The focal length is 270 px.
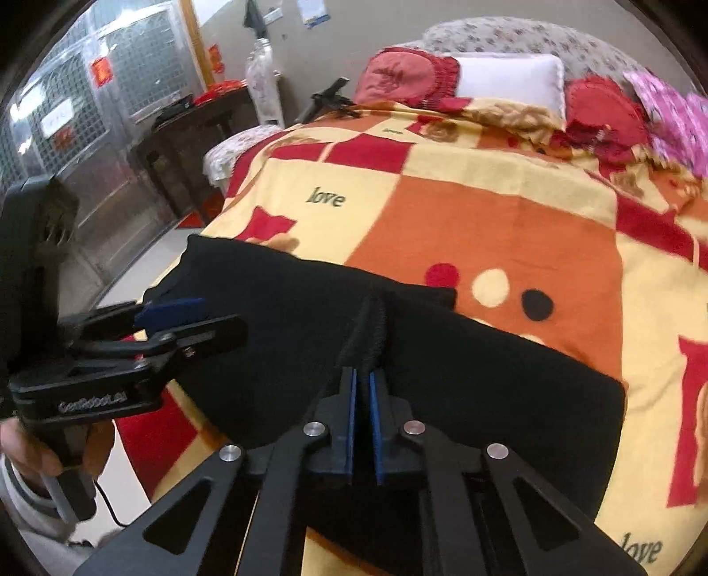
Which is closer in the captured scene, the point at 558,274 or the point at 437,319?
the point at 437,319

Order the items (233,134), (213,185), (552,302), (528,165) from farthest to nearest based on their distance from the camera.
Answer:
(233,134), (213,185), (528,165), (552,302)

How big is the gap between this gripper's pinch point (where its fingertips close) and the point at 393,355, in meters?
0.020

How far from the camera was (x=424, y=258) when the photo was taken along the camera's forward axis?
22.6cm

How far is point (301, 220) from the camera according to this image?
0.300 metres

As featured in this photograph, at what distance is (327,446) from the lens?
0.071 meters

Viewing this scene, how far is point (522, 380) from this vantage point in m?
0.108

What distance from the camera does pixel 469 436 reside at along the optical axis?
10.5cm

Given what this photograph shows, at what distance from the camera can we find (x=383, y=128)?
0.611m

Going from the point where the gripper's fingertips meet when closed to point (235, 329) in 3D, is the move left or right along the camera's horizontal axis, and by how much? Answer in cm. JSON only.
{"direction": "left", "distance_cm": 6.6}

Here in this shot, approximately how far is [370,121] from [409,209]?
1.906ft

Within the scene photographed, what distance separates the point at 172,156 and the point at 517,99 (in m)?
1.678

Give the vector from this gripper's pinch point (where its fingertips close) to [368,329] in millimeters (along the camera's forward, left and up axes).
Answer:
(12, -4, 22)

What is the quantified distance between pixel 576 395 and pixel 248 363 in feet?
0.632

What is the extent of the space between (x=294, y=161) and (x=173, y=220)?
2.134 m

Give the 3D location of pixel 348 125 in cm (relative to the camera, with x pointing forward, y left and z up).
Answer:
(64.5, 2.8, 49.4)

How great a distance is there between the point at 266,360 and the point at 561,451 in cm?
17.5

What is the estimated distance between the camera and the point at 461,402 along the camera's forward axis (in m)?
0.114

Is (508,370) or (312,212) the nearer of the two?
(508,370)

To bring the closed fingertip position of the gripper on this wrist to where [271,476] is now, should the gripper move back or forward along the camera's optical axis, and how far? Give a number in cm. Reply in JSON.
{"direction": "back", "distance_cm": 7.5}

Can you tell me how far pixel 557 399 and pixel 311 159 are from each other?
0.394m

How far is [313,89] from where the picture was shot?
1246 millimetres

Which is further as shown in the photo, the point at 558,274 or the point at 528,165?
the point at 528,165

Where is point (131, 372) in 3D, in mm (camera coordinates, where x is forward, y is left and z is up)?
(73, 86, -27)

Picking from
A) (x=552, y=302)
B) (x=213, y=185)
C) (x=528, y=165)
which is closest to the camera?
(x=552, y=302)

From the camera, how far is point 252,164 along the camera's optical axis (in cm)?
59.8

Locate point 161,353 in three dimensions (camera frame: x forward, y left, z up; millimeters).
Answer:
(93, 84, -22)
